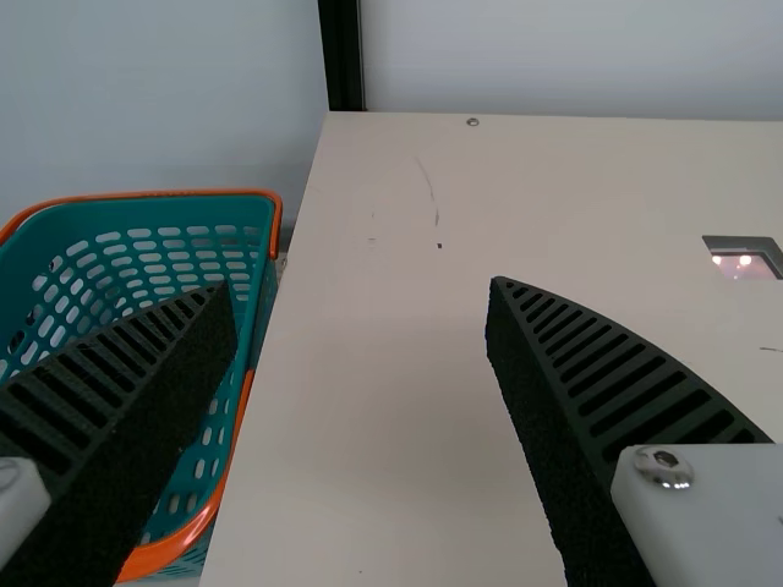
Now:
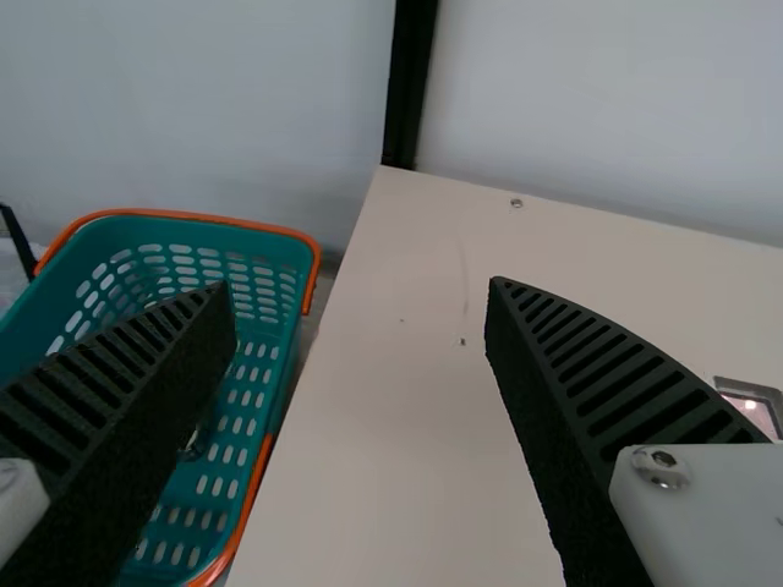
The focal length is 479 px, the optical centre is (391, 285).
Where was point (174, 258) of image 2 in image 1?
[135, 245]
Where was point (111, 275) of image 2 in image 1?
[70, 269]
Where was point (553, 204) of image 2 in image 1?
[511, 117]
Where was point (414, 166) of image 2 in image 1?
[363, 105]
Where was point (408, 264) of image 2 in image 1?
[371, 189]
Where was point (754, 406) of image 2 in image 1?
[749, 261]
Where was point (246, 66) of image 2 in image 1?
[176, 33]
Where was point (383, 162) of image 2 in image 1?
[331, 108]
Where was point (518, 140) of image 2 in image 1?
[463, 60]
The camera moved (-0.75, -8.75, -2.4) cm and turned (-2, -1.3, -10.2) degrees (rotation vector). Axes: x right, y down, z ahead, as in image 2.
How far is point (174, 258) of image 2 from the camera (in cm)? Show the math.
Same point in image 1: (135, 245)
Lens distortion: small
Without the rotation = (135, 245) rotated by (2, 1.3, 10.2) degrees = (160, 185)
Disparity in y = 185 - 258 = -73 px
Pixels from centre = 185 - 285 = -100 px
Depth = (focal length * move down - pixels from centre * move ahead) / disparity = (479 * (-8.75) - (-100) * (-2.4)) / (-73) = (-4191.25 - 240) / (-73) = -4431.25 / (-73) = 60.7 cm
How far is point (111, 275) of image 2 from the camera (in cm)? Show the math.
Same point in image 1: (70, 269)
Lens distortion: small
Without the rotation = (70, 269) rotated by (2, 1.3, 10.2) degrees = (94, 198)
Disparity in y = 198 - 275 = -77 px
Pixels from centre = 198 - 285 = -87 px
Depth = (focal length * move down - pixels from centre * move ahead) / disparity = (479 * (-8.75) - (-87) * (-2.4)) / (-77) = (-4191.25 - 208.8) / (-77) = -4400.05 / (-77) = 57.1 cm
